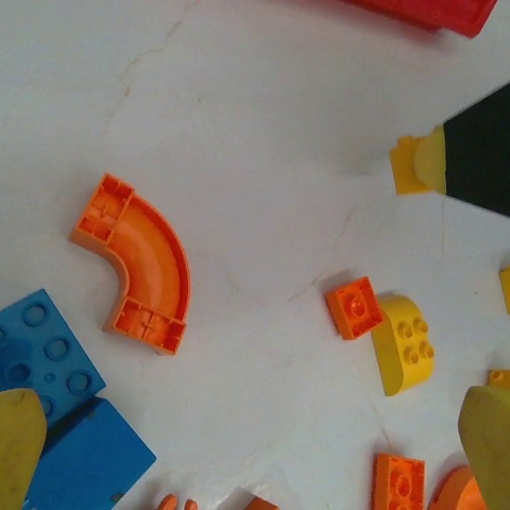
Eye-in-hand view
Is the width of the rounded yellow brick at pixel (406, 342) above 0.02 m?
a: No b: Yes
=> b
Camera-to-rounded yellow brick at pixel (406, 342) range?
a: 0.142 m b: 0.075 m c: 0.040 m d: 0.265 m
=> d
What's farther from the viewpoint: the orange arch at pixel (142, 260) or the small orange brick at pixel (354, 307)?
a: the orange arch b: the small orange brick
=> b
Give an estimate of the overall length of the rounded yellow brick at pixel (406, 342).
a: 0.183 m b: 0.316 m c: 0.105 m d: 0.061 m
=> d
